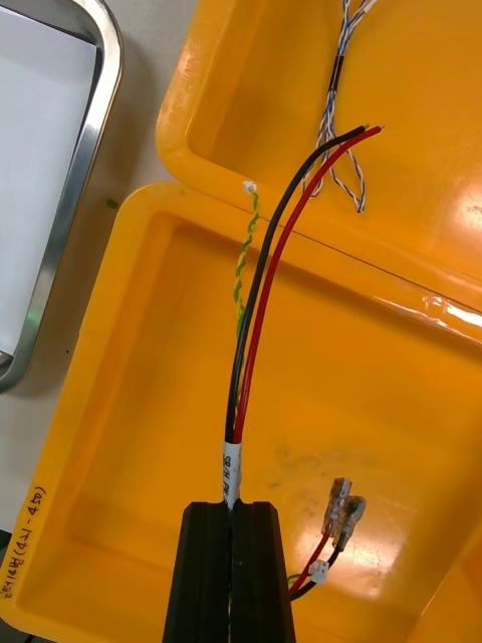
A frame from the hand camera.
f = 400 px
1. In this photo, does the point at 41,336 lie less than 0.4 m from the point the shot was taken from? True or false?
True
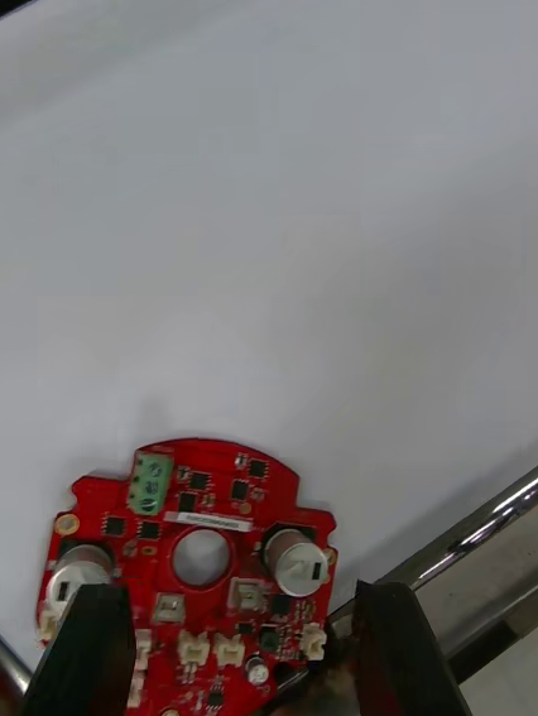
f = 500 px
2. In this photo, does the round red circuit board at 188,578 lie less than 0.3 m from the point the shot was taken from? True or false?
True
